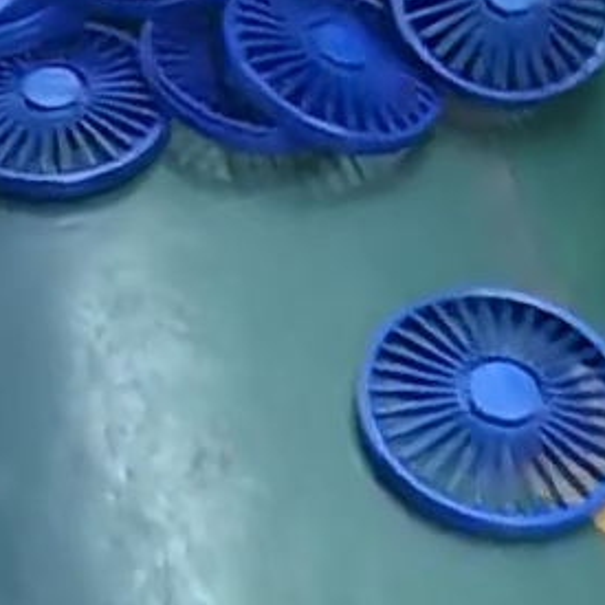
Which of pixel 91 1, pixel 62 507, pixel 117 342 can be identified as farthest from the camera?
pixel 91 1

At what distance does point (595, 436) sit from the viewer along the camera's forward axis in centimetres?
39.6

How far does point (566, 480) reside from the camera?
1.271 ft

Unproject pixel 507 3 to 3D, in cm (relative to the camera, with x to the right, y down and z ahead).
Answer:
(7.8, -11.5, 48.9)

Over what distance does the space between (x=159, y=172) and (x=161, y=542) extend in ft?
0.48

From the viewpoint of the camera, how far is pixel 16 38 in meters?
0.46

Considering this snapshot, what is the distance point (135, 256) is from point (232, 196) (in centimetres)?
4.6

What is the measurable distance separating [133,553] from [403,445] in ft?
0.29

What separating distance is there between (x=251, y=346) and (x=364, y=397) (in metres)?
0.04

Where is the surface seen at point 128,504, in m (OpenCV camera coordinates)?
(-0.053, 0.062, 0.375)

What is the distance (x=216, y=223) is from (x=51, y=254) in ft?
0.20

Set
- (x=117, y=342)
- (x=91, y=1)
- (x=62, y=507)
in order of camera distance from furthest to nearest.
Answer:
(x=91, y=1) > (x=117, y=342) > (x=62, y=507)

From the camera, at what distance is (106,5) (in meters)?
0.46

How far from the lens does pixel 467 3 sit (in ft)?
1.61

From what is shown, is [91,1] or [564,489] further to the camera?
[91,1]

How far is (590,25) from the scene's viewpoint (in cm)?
49.5

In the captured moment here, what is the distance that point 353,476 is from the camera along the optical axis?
377 millimetres

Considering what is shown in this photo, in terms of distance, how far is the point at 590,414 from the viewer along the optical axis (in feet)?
1.31

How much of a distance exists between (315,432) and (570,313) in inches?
4.03

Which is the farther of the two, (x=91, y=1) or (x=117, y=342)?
(x=91, y=1)

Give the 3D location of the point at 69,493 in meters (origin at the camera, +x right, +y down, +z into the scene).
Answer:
(-0.072, 0.059, 0.377)

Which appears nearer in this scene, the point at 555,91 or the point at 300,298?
the point at 300,298

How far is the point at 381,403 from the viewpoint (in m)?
0.39
